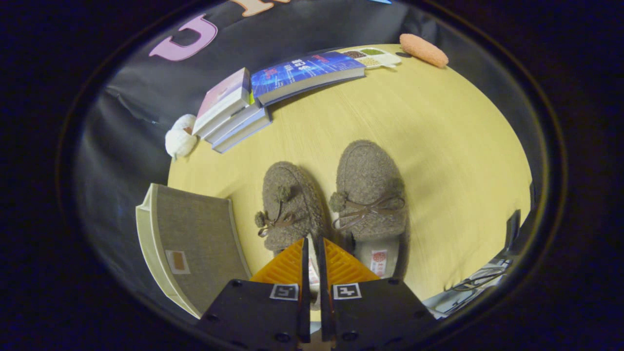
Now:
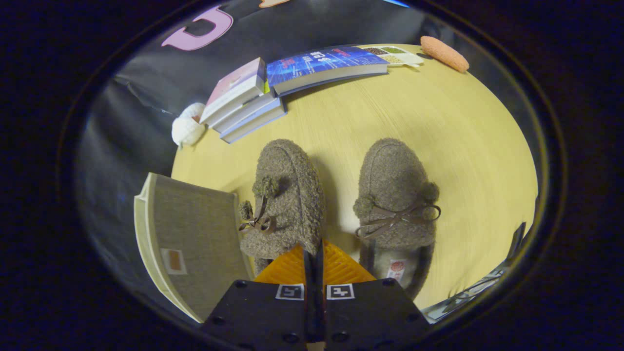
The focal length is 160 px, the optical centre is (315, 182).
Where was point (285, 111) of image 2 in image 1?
[271, 120]
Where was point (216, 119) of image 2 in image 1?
[207, 130]
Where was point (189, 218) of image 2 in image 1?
[189, 222]
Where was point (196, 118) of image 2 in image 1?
[187, 129]
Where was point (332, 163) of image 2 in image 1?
[314, 166]
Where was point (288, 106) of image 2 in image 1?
[273, 115]
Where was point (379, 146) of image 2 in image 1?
[352, 148]
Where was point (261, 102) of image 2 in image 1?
[248, 113]
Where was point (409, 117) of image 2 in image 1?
[385, 117]
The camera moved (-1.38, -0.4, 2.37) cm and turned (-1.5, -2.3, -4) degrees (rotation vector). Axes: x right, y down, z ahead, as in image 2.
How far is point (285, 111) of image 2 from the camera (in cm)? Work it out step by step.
Same point in image 1: (271, 120)
Lens distortion: too large to triangulate
Depth by eye ~ 30.5 cm
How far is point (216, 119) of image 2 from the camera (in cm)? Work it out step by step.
Same point in image 1: (207, 130)
Lens distortion: too large to triangulate
Depth by eye ~ 26.6 cm
